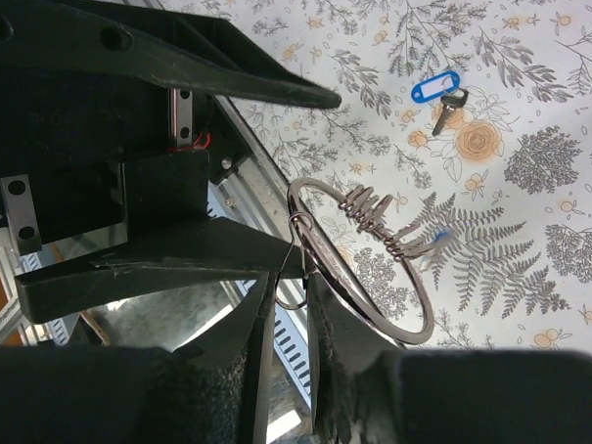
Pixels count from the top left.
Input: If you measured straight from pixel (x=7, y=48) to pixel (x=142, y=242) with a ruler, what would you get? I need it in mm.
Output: 92mm.
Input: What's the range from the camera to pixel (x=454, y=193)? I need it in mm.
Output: 381mm.
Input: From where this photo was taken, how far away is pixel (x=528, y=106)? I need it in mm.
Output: 357mm.
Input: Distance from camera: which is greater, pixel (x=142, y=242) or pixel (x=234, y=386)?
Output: Pixel (x=142, y=242).
